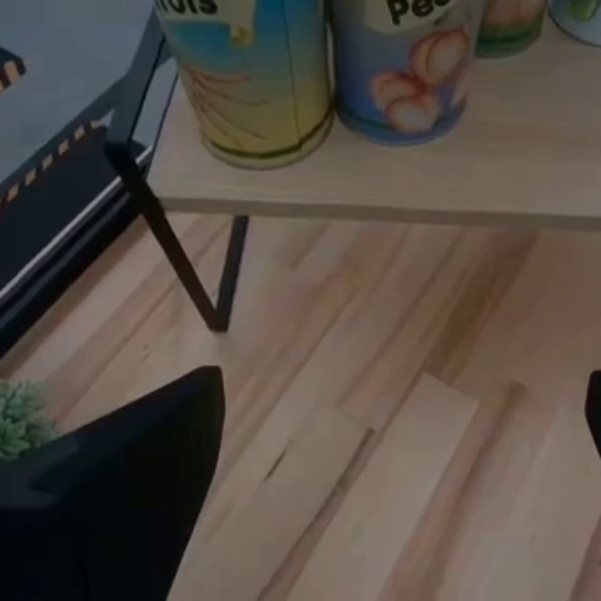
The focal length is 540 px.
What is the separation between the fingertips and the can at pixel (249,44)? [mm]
Close to 154 mm.
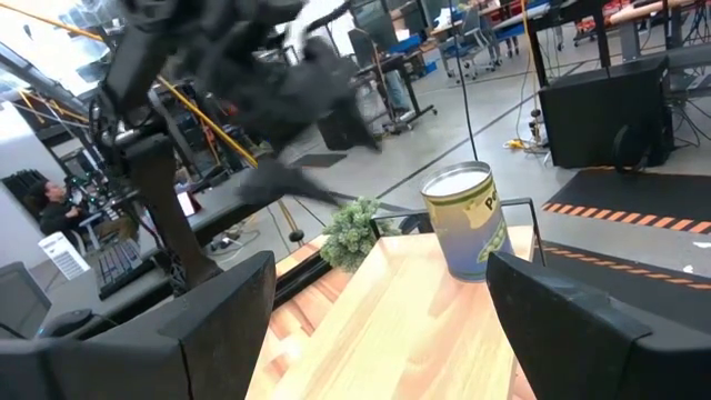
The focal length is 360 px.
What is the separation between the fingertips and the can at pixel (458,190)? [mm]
Close to 217 mm.
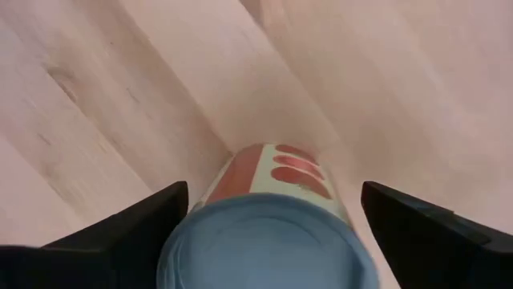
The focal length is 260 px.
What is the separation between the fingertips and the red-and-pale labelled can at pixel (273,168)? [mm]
Close to 23 mm.
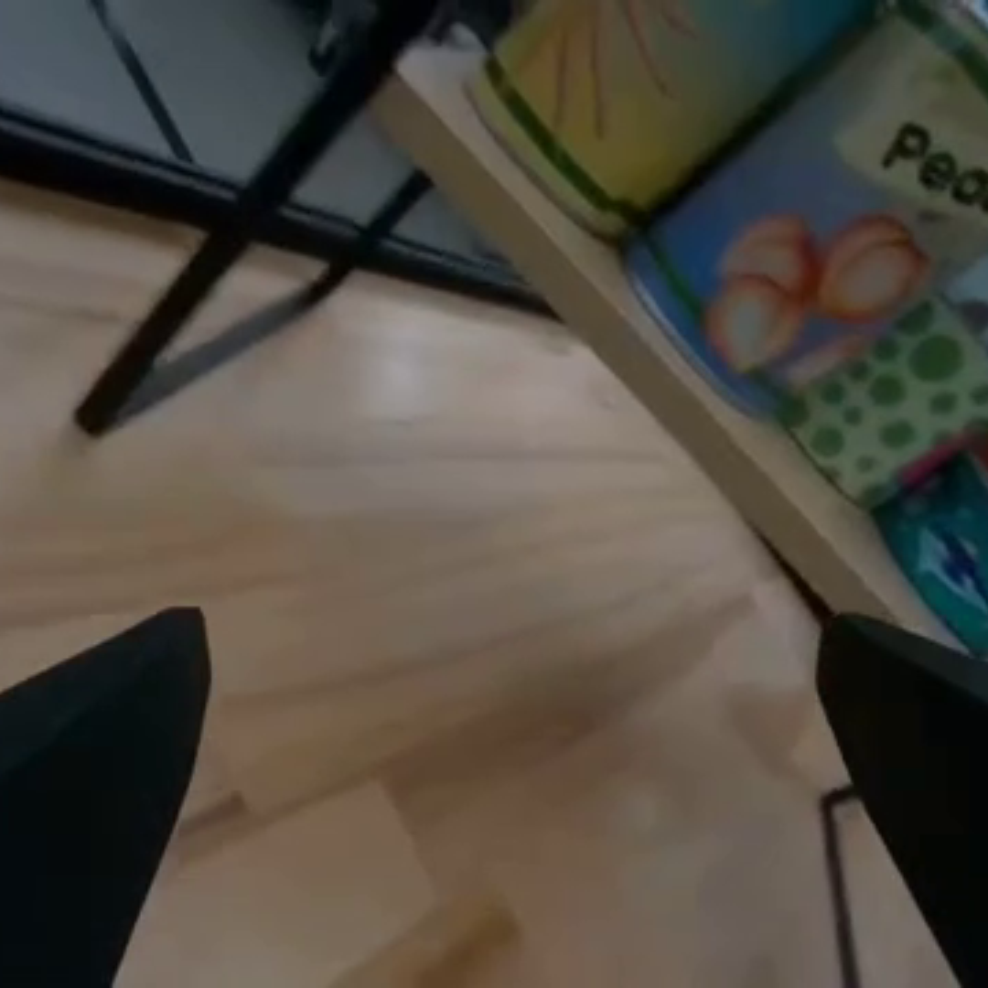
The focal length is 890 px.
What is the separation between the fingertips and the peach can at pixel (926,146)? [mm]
Close to 175 mm.
